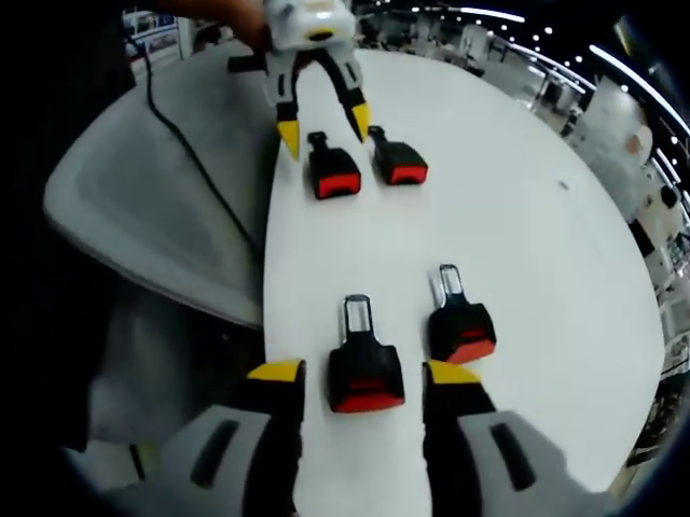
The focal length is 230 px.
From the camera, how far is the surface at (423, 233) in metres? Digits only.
0.228
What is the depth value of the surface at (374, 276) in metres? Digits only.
0.201
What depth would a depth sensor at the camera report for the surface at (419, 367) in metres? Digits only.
0.164
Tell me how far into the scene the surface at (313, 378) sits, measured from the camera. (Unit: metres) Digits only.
0.156
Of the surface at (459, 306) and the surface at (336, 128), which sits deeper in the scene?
surface at (336, 128)
